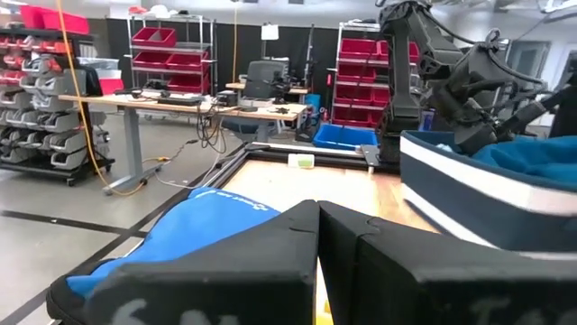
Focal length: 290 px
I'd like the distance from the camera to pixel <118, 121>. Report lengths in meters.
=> The camera is 3.622 meters from pixel <118, 121>.
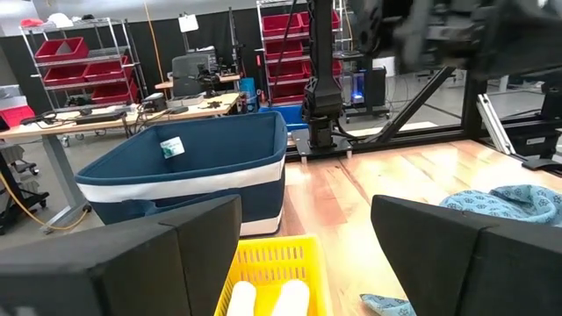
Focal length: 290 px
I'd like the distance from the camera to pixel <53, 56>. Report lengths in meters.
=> The camera is 3.626 meters from pixel <53, 56>.
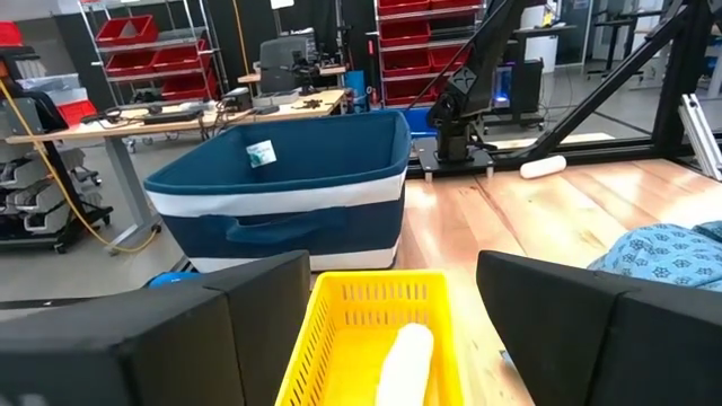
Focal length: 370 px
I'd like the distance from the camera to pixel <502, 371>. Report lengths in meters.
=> The camera is 0.286 meters from pixel <502, 371>.
